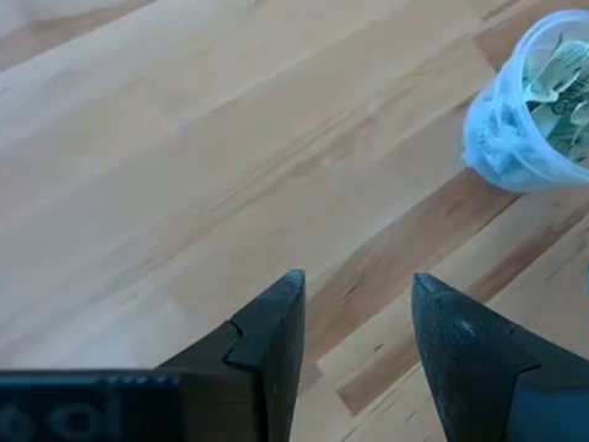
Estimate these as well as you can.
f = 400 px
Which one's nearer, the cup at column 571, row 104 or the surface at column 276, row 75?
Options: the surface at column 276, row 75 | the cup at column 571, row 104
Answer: the cup at column 571, row 104
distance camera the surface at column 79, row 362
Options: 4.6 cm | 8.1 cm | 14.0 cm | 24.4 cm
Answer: 24.4 cm
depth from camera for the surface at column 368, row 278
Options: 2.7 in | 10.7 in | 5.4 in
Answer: 10.7 in
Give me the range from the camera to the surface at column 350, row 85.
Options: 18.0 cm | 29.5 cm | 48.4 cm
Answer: 29.5 cm
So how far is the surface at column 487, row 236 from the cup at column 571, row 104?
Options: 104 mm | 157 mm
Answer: 104 mm
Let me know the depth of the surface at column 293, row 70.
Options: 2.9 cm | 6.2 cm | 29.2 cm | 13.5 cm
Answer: 29.2 cm
